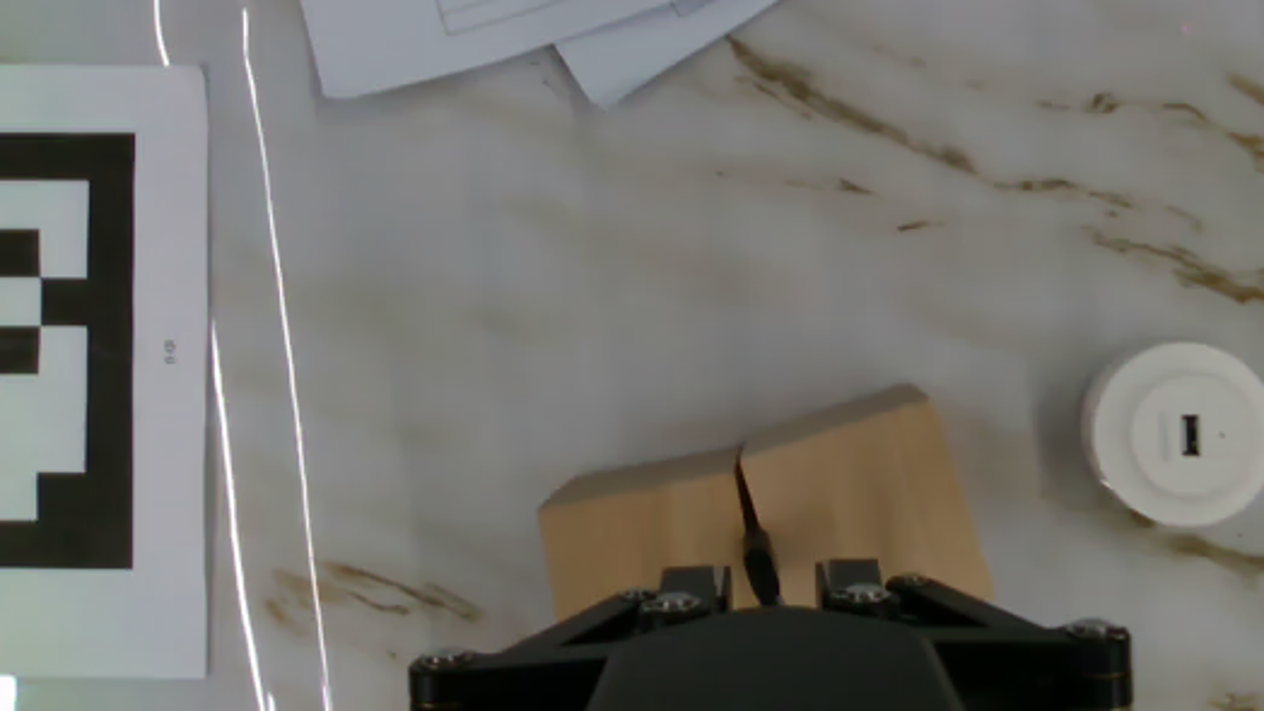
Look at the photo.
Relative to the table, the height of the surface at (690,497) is 0.060 m.
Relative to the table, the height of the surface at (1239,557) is 0.000 m.
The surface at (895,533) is 0.059 m above the table.
